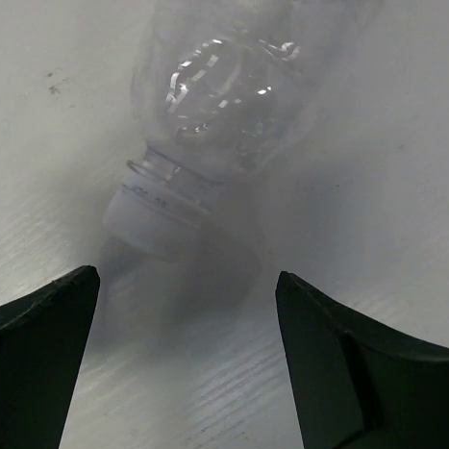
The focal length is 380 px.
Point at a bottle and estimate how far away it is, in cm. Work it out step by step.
Pixel: (230, 71)
Endpoints: (138, 57), (287, 143)
Span in the image = √((287 - 138)² + (143 - 57)²) = 172 px
Physical span ≈ 6.9 cm
Distance = focal length · physical span / span in the image = 380 · 6.9 / 172 = 15.2 cm
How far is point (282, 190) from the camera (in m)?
0.16
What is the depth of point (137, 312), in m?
0.16
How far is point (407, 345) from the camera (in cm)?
7.5
